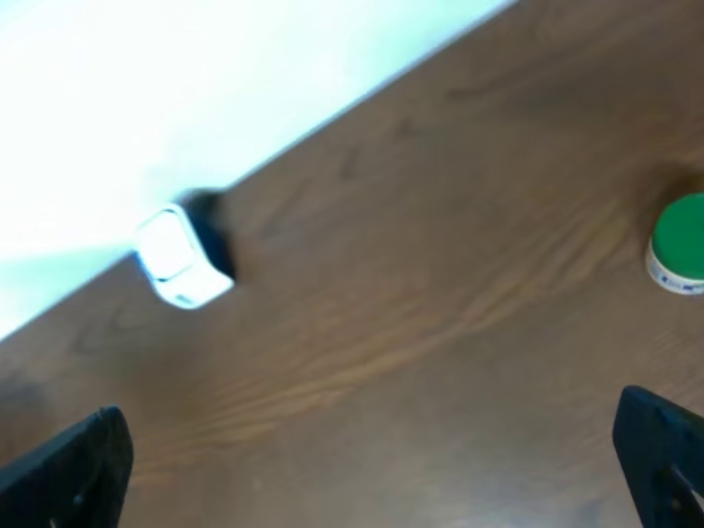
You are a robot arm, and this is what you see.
point column 698, row 292 distance from viewpoint: 0.420 m
estimated depth of point column 125, row 473: 0.094 m
sensor-to-point column 379, row 247 distance: 0.582 m
estimated 3D distance, point column 500, row 25 to point column 379, row 247: 0.317 m
direct distance point column 125, row 473–point column 698, row 292: 0.485 m
d(point column 439, row 345, point column 499, row 201): 0.173 m
point column 500, row 25 camera range: 0.587 m
point column 499, row 201 depth estimate: 0.528 m
